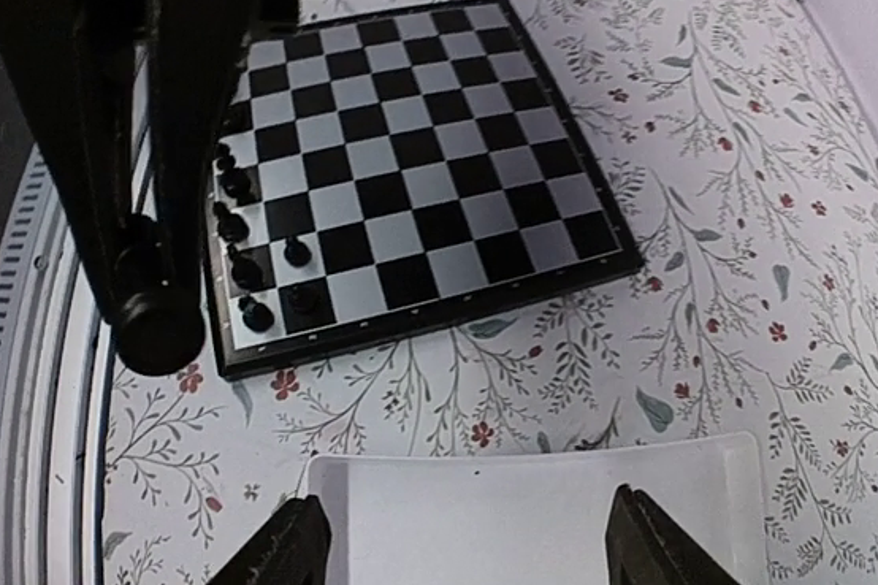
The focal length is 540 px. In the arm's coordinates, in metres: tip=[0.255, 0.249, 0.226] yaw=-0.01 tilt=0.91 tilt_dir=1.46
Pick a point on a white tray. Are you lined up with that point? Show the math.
White tray: pixel (452, 541)
Going straight down, the gripper lands at: (420, 503)
Error right in the picture ≈ 0.017 m
Error up in the picture ≈ -0.023 m
Picture right, in the arm's axes = (cos(yaw), sin(yaw)) = (cos(-0.01), sin(-0.01)) = (1.000, -0.010)
Picture up, in the arm's axes = (-sin(yaw), cos(yaw)) = (0.010, 1.000)
Move = error right · picture right + error up · picture up = 0.017 · (1.000, -0.010) + (-0.023) · (0.010, 1.000) = (0.017, -0.023) m
Goal = tip + move = (0.255, 0.249) + (0.017, -0.023) = (0.272, 0.226) m
Distance to move = √(0.017² + (-0.023)²) = 0.029 m
Lined up (within 0.02 m)? 0.029 ≥ 0.02, so no
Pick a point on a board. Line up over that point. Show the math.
Board: pixel (408, 141)
Going straight down, the gripper lands at: (420, 503)
Error right in the picture ≈ -0.010 m
Error up in the picture ≈ 0.238 m
Picture right, in the arm's axes = (cos(yaw), sin(yaw)) = (cos(-0.01), sin(-0.01)) = (1.000, -0.010)
Picture up, in the arm's axes = (-sin(yaw), cos(yaw)) = (0.010, 1.000)
Move = error right · picture right + error up · picture up = -0.010 · (1.000, -0.010) + 0.238 · (0.010, 1.000) = (-0.008, 0.238) m
Goal = tip + move = (0.255, 0.249) + (-0.008, 0.238) = (0.247, 0.487) m
Distance to move = √((-0.008)² + 0.238²) = 0.238 m
Lined up to begin with (within 0.02 m)? 0.238 ≥ 0.02, so no
